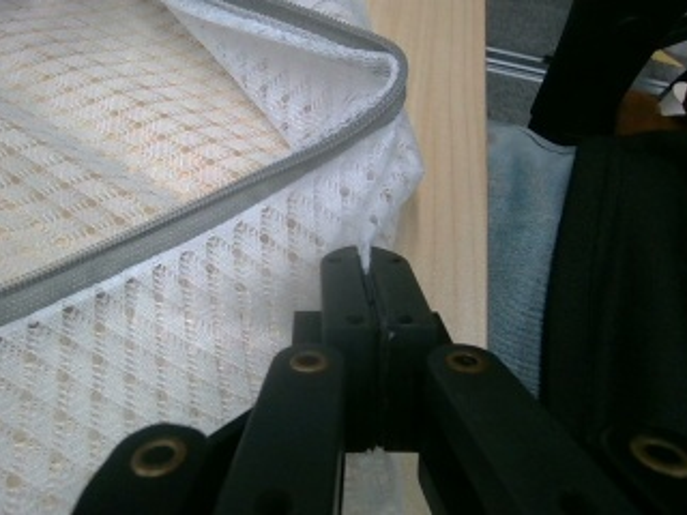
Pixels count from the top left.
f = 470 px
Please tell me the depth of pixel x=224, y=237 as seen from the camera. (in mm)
101 mm

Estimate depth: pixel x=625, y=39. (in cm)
33.0 cm

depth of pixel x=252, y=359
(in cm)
9.8 cm

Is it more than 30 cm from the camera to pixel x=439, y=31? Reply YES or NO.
NO

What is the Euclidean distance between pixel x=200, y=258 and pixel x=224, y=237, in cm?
0.7 cm

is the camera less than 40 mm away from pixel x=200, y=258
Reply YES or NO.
NO

